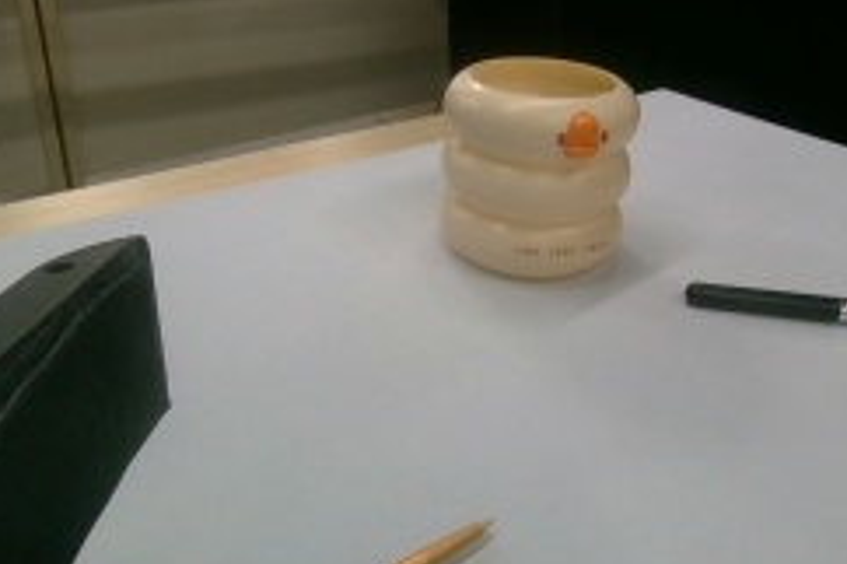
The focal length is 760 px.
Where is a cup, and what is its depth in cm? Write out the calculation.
Position in the image: (540, 113)
Edges: (446, 168), (628, 168)
Span in the image = 628 - 446 = 182 px
True span ≈ 9.5 cm
Depth = focal length · true span / span in the image = 760 · 9.5 / 182 = 39.7 cm
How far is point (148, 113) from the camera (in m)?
1.588
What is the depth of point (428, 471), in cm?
27.8
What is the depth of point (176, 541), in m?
0.245
